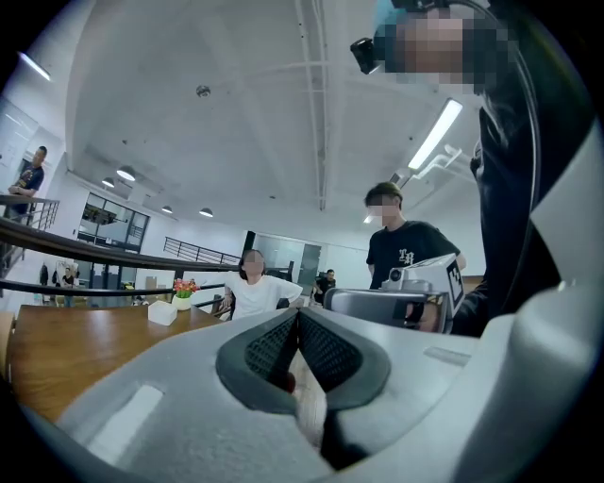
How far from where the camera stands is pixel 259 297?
109.1cm

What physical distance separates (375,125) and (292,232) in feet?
13.96

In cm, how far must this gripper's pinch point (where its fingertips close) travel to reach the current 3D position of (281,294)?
110.9

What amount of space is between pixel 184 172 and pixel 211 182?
1122 mm

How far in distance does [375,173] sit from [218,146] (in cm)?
382.0

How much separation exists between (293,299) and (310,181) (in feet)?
11.79

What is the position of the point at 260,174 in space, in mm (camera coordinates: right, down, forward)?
(-1159, -1944, 3969)

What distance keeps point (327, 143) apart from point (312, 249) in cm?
386.8

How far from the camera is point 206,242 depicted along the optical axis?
5.91 meters

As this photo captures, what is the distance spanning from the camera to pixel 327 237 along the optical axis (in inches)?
206.04

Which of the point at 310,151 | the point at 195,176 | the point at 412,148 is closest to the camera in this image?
the point at 412,148

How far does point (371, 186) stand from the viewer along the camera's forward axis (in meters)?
3.36

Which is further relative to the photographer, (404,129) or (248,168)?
(248,168)

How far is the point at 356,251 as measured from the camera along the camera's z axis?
16.407ft

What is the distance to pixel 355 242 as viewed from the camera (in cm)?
504.5

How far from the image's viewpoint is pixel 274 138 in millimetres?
2574

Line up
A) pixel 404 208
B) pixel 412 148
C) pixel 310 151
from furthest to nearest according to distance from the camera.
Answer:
pixel 404 208
pixel 310 151
pixel 412 148

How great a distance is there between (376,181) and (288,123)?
7.836 feet

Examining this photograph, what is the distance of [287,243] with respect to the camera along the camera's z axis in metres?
5.79

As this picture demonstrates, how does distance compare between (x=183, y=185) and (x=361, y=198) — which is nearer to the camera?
(x=361, y=198)

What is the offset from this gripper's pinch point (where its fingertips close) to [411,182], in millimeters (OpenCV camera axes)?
(1877, -1028, 1854)

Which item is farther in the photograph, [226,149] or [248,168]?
[248,168]

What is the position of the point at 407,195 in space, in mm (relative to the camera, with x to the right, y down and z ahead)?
(2102, -866, 2341)

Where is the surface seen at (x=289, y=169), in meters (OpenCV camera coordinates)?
(-0.279, -1.878, 3.553)

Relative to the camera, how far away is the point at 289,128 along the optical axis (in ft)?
7.54

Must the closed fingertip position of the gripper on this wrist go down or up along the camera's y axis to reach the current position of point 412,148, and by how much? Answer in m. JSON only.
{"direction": "up", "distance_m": 1.669}

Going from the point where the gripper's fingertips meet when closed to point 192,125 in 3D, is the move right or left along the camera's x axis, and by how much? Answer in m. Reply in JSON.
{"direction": "left", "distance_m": 2.360}
